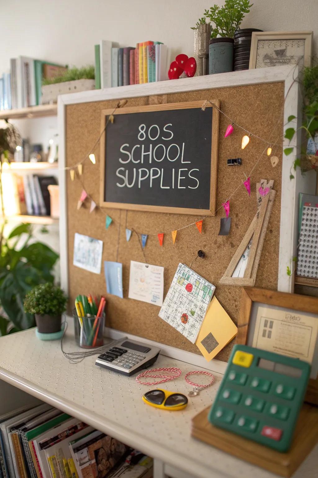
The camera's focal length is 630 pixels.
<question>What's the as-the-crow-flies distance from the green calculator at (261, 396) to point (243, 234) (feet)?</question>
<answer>1.4 feet</answer>
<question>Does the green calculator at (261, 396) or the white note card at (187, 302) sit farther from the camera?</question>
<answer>the white note card</answer>
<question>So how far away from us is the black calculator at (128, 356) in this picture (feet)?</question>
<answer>5.8 feet</answer>
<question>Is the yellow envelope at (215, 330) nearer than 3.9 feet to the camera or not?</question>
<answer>no</answer>
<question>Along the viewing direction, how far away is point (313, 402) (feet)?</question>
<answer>5.0 feet</answer>
